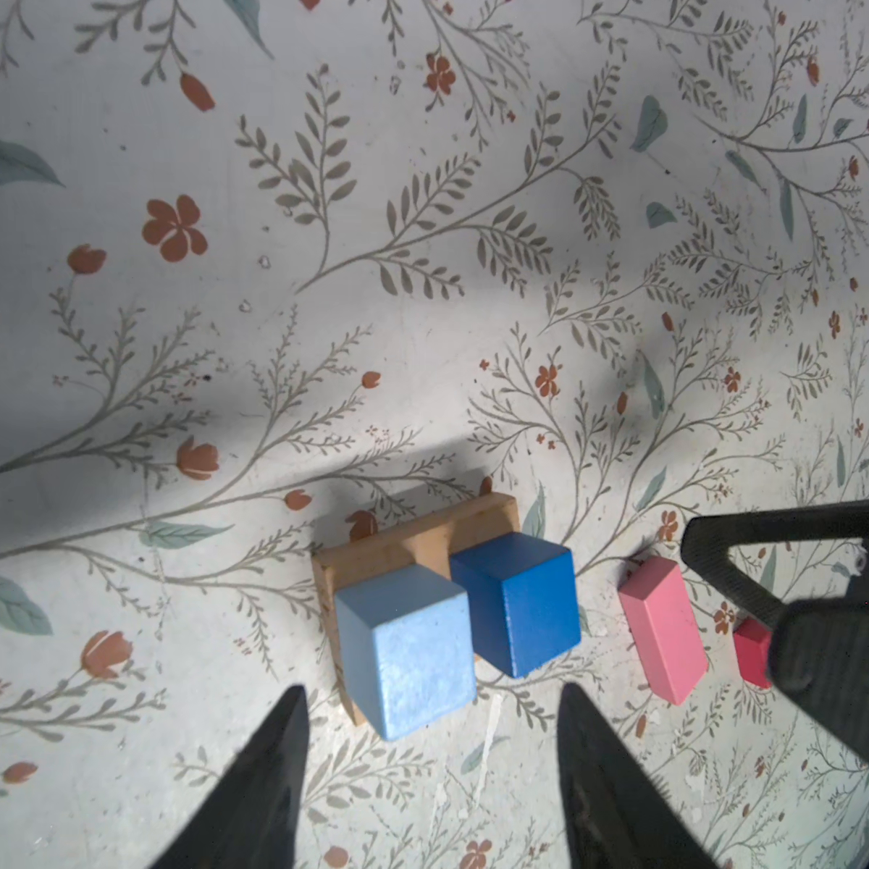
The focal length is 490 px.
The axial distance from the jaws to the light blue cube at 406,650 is 0.029 m.
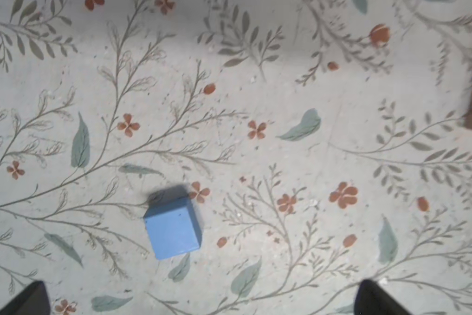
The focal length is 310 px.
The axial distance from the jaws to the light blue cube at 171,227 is 0.088 m.
